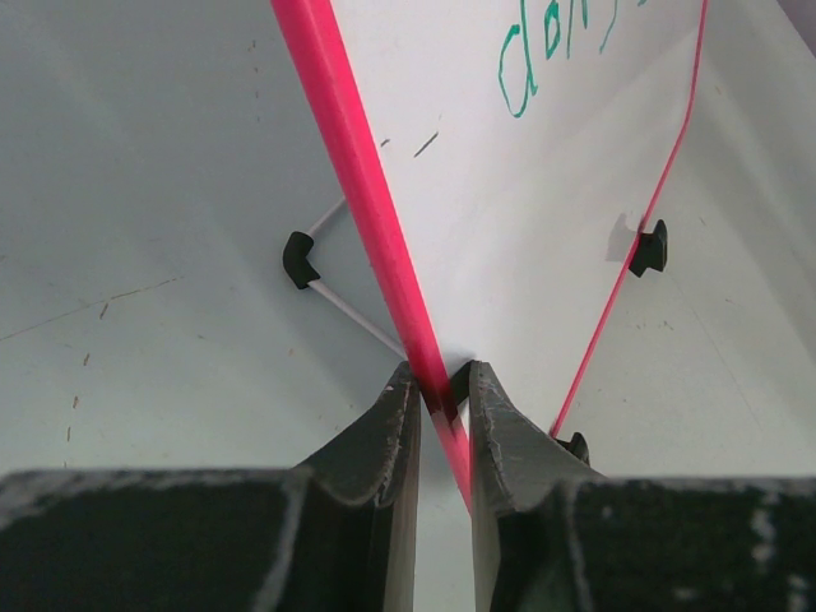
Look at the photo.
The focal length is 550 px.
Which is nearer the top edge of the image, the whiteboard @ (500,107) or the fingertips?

the whiteboard @ (500,107)

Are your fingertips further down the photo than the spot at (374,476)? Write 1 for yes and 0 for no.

0

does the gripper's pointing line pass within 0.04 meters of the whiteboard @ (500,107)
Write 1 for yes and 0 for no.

0

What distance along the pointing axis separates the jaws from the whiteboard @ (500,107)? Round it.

4 centimeters

